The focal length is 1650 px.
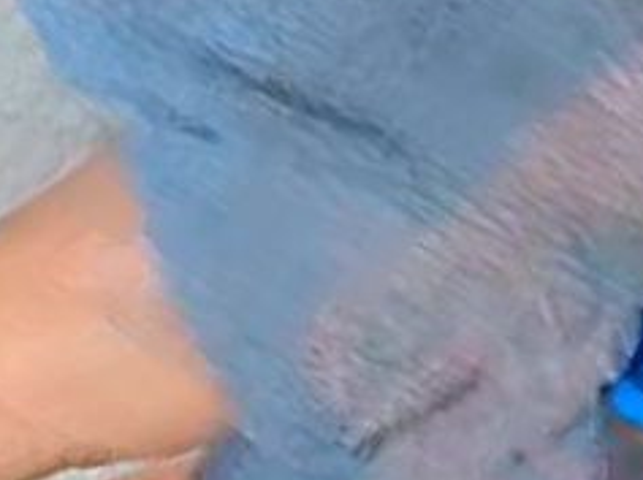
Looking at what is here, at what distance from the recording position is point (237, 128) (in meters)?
0.24

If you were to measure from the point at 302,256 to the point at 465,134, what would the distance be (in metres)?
0.03

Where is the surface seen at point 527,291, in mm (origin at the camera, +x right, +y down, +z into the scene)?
(30, 8, 241)

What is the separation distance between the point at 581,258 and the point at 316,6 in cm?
5.6

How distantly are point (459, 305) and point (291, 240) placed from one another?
0.03 metres

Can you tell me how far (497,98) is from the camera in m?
0.25

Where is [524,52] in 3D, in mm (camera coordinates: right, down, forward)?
(31, -28, 254)

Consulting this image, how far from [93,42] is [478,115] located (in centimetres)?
6.2

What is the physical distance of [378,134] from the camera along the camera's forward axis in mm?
242

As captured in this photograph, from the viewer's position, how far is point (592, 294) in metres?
0.24

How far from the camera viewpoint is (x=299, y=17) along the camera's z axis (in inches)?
10.07

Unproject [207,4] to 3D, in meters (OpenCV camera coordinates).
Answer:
(-0.018, -0.036, 0.257)

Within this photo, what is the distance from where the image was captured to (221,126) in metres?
0.24

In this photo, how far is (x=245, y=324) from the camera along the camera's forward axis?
242 mm

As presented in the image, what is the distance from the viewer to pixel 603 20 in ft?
0.84

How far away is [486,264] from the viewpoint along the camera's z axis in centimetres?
23.9

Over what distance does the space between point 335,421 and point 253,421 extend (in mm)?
12
